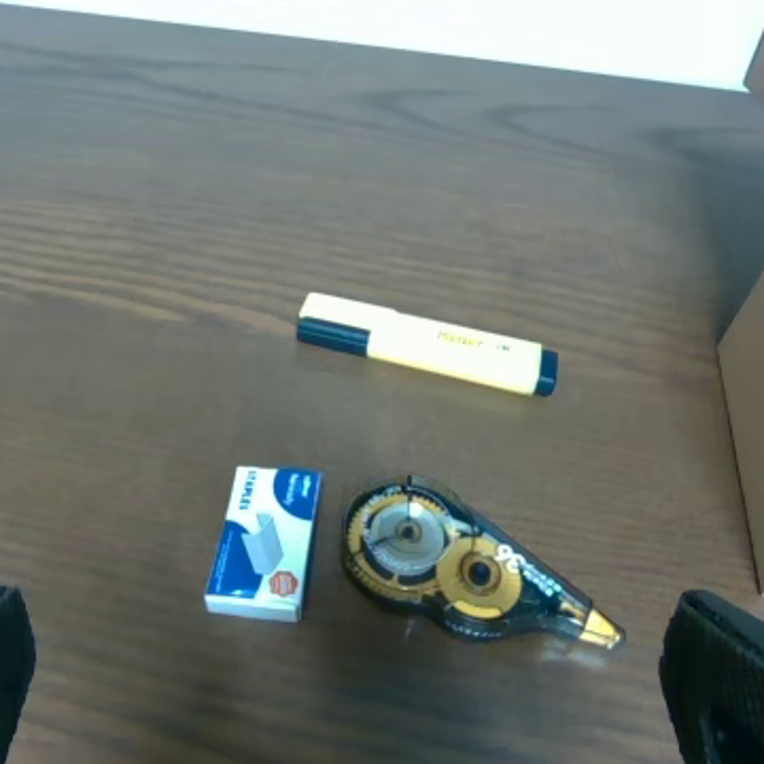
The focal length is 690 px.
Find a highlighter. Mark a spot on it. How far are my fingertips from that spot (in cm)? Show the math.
Where the fingertips would meet: pixel (334, 627), depth ≈ 9.5 cm
Highlighter: pixel (353, 327), depth ≈ 30.8 cm
Ahead = object depth - fingertip depth = 30.8 - 9.5 = 21.3 cm
Right of the fingertips ≈ 0.6 cm
Down from the fingertips ≈ -5.9 cm
Distance = √(ahead² + right² + down²) = √(21.3² + 0.6² + (-5.9)²) = 22.1 cm
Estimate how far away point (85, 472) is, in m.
0.262
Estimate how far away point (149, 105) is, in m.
0.464
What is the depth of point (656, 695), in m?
0.219
